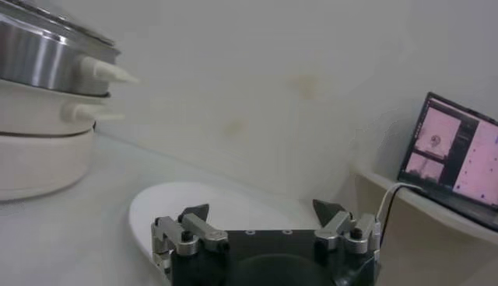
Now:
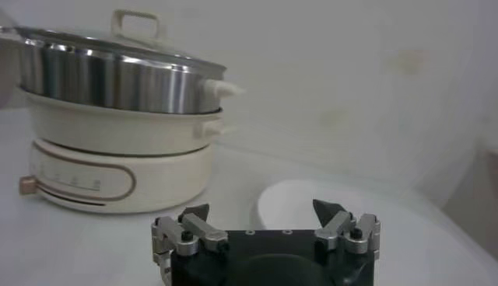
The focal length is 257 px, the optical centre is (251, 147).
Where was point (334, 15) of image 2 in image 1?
[249, 33]
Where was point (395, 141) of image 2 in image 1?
[289, 158]
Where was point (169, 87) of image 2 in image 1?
[36, 55]
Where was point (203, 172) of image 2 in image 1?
[77, 162]
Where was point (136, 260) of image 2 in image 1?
out of view
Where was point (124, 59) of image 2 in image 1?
out of view
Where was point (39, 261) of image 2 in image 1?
out of view
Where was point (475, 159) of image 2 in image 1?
[347, 180]
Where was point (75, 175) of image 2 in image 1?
out of view
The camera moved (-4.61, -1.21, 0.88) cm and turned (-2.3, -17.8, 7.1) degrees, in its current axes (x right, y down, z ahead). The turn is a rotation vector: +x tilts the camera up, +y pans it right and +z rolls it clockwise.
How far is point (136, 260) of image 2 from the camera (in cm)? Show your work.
Match in image 1: out of view, so can't triangulate
Estimated depth ≈ 28.4 cm
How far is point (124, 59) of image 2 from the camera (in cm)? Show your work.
Match in image 1: out of view, so can't triangulate
Estimated depth ≈ 28.5 cm
